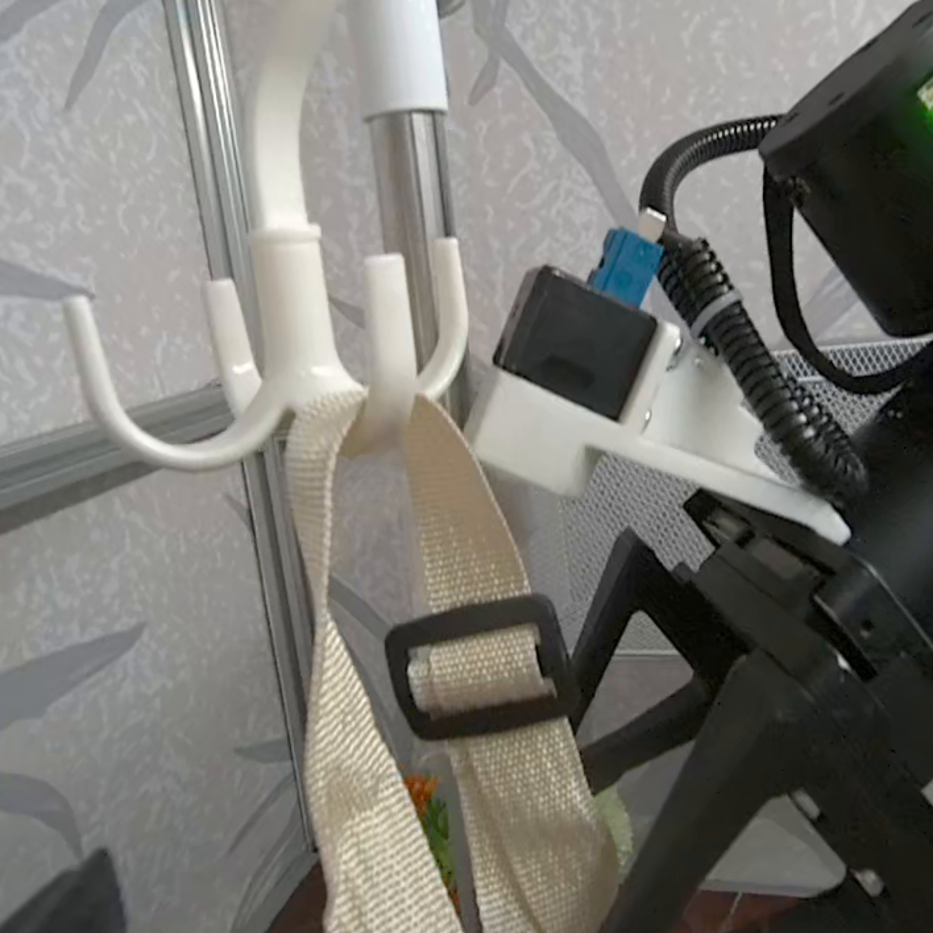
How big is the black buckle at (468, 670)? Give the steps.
Actual span ~ 3.9 cm
Edge pixels: (391, 684), (565, 654)
Apparent span = sqrt((565 - 391)**2 + (684 - 654)**2) = 177 px
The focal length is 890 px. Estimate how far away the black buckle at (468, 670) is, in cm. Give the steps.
Depth = focal length * actual span / apparent span = 890 * 3.9 / 177 = 19.6 cm
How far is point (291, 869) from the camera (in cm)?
76.4
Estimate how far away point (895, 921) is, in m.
0.177
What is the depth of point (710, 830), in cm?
17.7
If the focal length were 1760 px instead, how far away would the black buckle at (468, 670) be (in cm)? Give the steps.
Depth = focal length * actual span / apparent span = 1760 * 3.9 / 177 = 38.8 cm
